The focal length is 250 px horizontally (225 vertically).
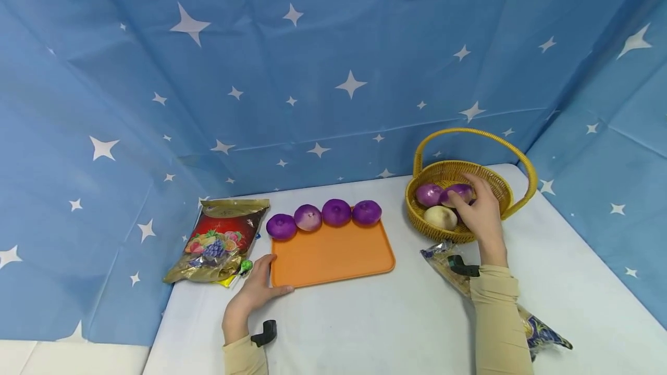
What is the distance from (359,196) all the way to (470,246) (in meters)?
0.306

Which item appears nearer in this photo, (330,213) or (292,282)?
(292,282)

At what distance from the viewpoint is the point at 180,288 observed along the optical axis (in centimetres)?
61.0

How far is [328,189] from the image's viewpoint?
2.518 feet

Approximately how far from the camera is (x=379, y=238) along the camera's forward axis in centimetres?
63.6

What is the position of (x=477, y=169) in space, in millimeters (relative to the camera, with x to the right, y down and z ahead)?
(410, -57, 678)

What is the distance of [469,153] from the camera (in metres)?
0.739

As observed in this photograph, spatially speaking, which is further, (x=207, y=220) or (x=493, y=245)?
(x=207, y=220)

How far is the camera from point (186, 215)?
2.356 ft

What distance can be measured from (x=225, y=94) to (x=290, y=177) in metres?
0.323

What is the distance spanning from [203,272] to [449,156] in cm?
75.0

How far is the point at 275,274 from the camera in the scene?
609 millimetres

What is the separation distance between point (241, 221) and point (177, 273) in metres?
0.199

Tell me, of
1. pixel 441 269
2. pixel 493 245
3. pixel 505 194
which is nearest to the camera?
pixel 493 245

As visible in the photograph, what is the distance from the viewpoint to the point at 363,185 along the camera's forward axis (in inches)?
29.73

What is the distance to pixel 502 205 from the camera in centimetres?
61.6

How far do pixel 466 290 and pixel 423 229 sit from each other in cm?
17.0

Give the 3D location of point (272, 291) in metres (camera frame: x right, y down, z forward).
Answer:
(-0.126, 0.254, 0.538)

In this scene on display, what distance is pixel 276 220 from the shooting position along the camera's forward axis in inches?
25.43

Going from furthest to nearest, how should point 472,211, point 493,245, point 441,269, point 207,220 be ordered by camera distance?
point 207,220
point 441,269
point 472,211
point 493,245

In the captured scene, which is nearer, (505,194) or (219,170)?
(505,194)

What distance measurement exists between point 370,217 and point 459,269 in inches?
9.33

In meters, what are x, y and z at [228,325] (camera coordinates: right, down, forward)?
(-0.184, 0.280, 0.449)
